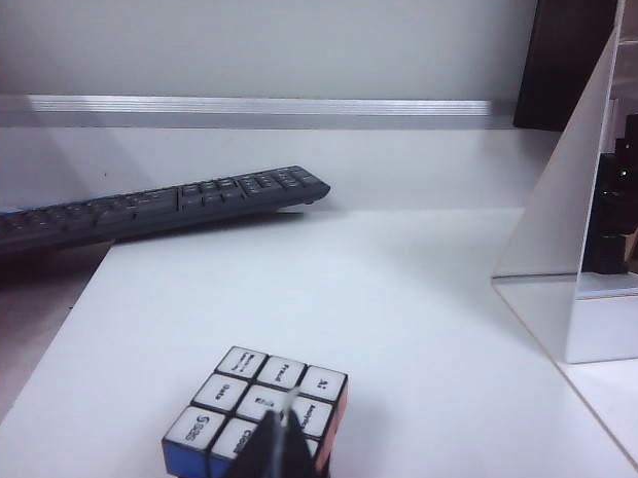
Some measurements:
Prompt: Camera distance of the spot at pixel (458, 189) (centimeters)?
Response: 64 centimeters.

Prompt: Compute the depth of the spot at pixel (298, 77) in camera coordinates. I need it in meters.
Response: 0.59 meters.

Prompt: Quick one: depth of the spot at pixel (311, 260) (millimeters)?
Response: 421 millimeters.

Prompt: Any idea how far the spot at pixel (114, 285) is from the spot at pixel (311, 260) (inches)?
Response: 6 inches.

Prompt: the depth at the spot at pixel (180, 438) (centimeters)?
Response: 18 centimeters.

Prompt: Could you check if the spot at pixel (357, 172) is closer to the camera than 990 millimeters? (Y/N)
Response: Y.

